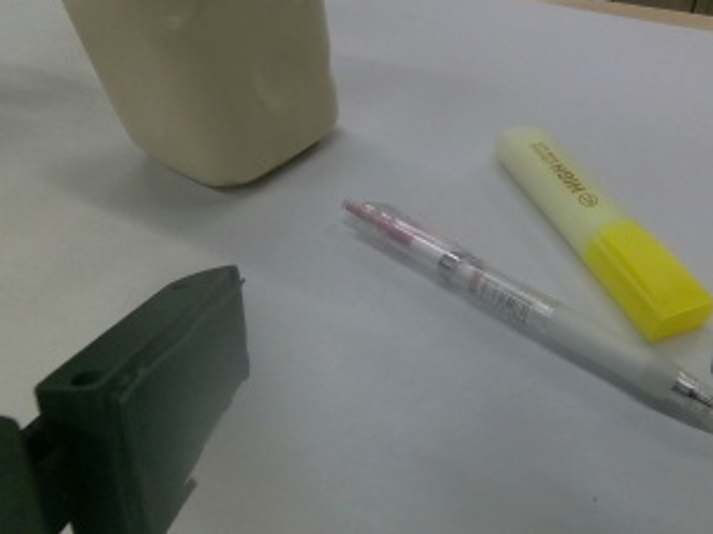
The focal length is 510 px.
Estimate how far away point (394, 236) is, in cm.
19.1
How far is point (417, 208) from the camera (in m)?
0.213
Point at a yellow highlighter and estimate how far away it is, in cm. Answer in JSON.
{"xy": [667, 304], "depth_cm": 15.5}
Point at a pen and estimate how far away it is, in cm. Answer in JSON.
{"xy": [631, 365], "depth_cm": 14.7}
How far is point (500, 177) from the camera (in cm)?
22.8
